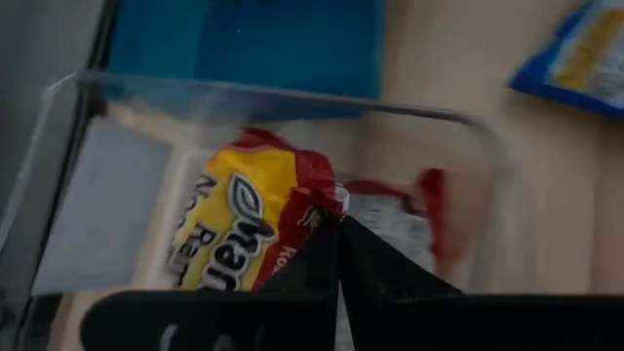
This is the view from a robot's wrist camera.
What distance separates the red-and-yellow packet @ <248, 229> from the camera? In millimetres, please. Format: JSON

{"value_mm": 107}

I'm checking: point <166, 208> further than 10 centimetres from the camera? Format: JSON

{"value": true}

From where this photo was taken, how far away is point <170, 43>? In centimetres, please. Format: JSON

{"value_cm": 26.1}

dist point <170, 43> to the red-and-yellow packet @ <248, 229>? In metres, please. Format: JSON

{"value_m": 0.224}

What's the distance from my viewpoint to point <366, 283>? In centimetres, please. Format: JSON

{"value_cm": 7.1}

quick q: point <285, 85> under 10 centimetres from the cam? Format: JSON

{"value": false}

